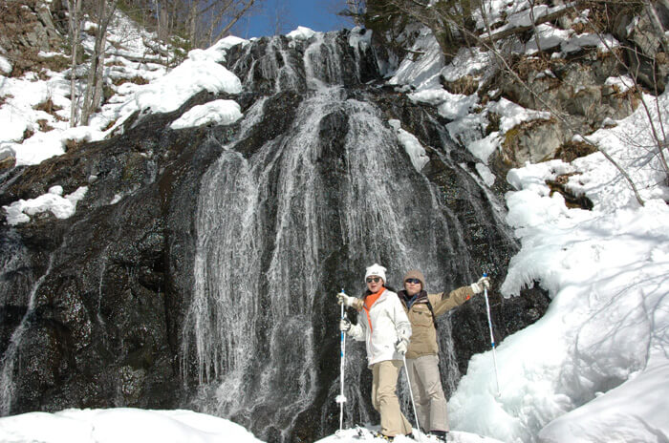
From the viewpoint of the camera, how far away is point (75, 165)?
34.8ft

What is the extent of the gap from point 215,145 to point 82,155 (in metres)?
3.80

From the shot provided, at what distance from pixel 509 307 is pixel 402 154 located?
4.49 m

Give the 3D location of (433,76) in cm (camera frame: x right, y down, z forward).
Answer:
(337, -493, 1391)

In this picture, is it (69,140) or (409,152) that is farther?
(69,140)

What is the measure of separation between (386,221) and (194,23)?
2426 cm

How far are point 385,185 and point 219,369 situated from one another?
5.03 meters

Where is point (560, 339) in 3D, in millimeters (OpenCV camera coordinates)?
(2898, 1513, 5238)

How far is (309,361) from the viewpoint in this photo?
23.5 ft

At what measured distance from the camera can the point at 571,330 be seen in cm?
525

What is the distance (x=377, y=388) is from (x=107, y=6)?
80.0 ft

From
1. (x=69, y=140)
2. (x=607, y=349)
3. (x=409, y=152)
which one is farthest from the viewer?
(x=69, y=140)

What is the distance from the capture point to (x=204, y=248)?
8312 mm

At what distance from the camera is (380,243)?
27.1 feet

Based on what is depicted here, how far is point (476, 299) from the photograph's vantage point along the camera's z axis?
23.6 feet

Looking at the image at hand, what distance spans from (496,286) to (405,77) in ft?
33.3

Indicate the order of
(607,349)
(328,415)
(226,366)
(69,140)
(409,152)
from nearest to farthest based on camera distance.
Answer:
(607,349) → (328,415) → (226,366) → (409,152) → (69,140)

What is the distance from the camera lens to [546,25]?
12.0 m

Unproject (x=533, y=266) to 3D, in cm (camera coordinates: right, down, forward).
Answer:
(347, 79, 711)

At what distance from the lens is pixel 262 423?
6277mm

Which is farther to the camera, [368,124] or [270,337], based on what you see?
[368,124]

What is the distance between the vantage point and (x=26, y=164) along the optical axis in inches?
442
